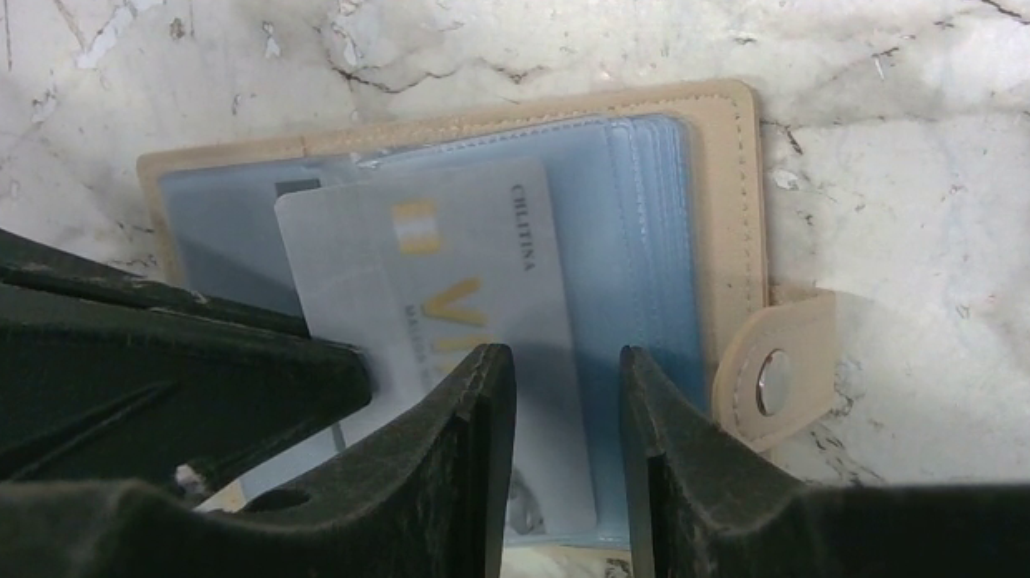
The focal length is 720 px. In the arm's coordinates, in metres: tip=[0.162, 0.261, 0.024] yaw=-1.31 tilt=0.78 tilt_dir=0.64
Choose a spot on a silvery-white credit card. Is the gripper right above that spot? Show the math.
Silvery-white credit card: pixel (422, 251)
Spot straight below the gripper: (571, 358)
Gap right in the image ≈ -0.029 m
Gap up in the image ≈ 0.023 m
Image right, in the arm's axes = (cos(yaw), sin(yaw)) = (cos(-1.31), sin(-1.31)) = (0.258, -0.966)
Image up, in the arm's axes = (-sin(yaw), cos(yaw)) = (0.966, 0.258)
Move = gap right * image right + gap up * image up = -0.029 * (0.258, -0.966) + 0.023 * (0.966, 0.258) = (0.015, 0.034) m
Goal = tip + move = (0.162, 0.261) + (0.015, 0.034) = (0.177, 0.295) m
Length of the move = sqrt(0.015^2 + 0.034^2) = 0.037 m
Lined up (within 0.02 m)? 0.037 >= 0.02, so no
